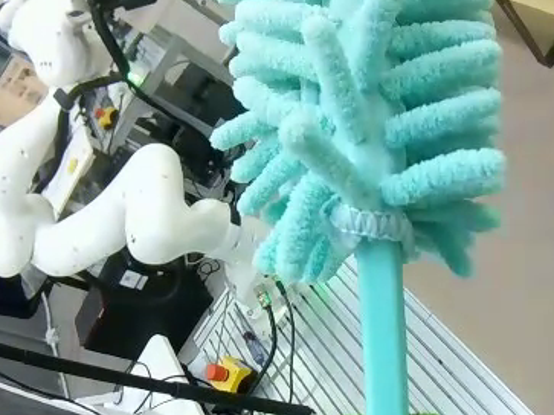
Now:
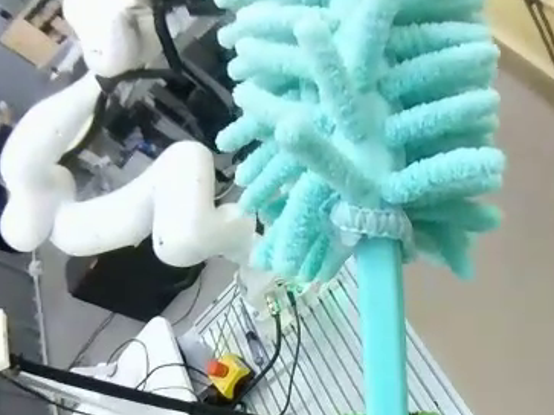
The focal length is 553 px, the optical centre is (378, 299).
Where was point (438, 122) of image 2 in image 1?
moved
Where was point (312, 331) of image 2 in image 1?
[306, 317]
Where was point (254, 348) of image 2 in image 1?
[252, 348]
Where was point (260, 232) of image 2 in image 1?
[237, 224]
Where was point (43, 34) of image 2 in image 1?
[21, 99]
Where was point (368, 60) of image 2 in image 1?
moved
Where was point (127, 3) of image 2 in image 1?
[67, 11]
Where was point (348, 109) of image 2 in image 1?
moved
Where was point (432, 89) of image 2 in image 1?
moved
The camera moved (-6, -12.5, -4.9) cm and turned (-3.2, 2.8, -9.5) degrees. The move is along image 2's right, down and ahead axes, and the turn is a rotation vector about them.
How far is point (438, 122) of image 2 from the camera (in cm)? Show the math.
Same point in image 1: it moved, so can't triangulate
Depth: about 10.9 cm
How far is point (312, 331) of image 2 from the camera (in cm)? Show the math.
Same point in image 1: (306, 317)
Lens distortion: small
Without the rotation = (306, 317) rotated by (3.2, -2.8, 9.5) degrees = (279, 272)
Parallax in y = 272 - 331 = -59 px
Pixels from centre = 272 - 299 = -27 px
Depth = (focal length * move down - pixels from centre * move ahead) / parallax = (553 * (-12.5) - (-27) * (-4.9)) / (-59) = (-6912.5 - 132.3) / (-59) = -7044.8 / (-59) = 119.4 cm
